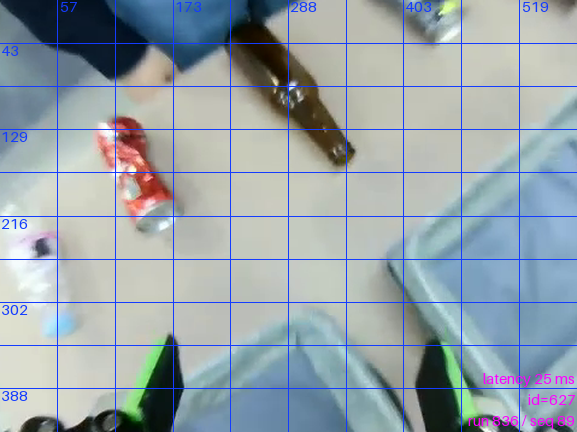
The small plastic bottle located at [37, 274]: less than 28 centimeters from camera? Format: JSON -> {"answer": false}
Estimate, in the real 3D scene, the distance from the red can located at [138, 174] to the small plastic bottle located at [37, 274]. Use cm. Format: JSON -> {"answer_cm": 15.7}
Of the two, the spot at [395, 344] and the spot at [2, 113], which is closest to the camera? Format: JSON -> {"answer": "spot at [395, 344]"}
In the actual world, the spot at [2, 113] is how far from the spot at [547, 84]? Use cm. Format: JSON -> {"answer_cm": 215.4}
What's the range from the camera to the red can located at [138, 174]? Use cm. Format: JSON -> {"answer_cm": 41.8}
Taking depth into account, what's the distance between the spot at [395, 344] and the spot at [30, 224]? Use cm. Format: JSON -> {"answer_cm": 41.9}
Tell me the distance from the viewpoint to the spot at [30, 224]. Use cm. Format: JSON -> {"answer_cm": 44.8}
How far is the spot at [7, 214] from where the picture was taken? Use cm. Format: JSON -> {"answer_cm": 44.6}
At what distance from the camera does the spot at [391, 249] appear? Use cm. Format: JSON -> {"answer_cm": 40.4}
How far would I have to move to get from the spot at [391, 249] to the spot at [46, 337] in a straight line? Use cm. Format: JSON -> {"answer_cm": 39.4}
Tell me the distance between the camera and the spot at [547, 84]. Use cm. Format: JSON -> {"answer_cm": 42.0}
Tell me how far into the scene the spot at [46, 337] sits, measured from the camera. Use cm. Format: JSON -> {"answer_cm": 43.9}
